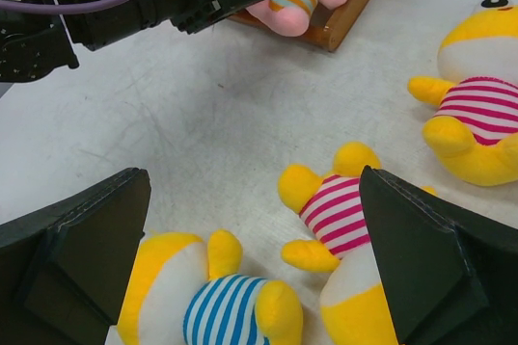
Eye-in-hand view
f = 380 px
> which way to nudge the arm for the toy @ (326,200), left or right
Tell me briefly.
Right.
> How far do I shift left or right to line up with the pink-striped shirt @ (498,110)? Answer in a sentence.
I'd say 20.6 cm right.
> Tell me the along-axis distance from the gripper's tips to the toy @ (326,200). Tell me briefly.
7.6 cm from the fingertips.
